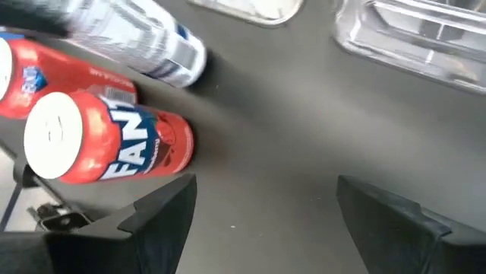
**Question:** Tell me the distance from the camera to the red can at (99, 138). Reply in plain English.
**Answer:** Approximately 15.9 cm.

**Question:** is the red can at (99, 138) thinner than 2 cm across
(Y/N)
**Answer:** N.

